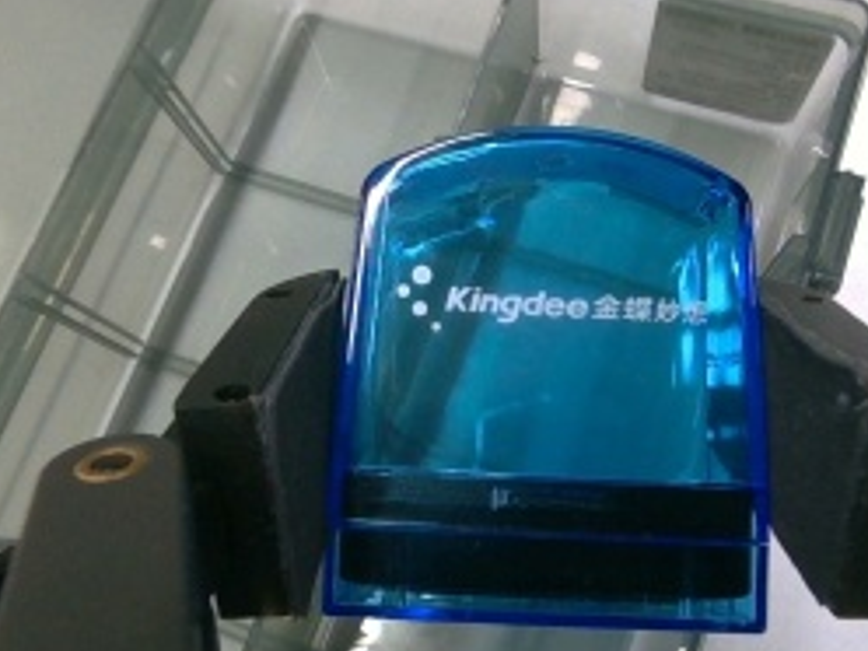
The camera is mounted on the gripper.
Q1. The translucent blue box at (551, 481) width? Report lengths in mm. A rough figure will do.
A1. 51 millimetres or so.

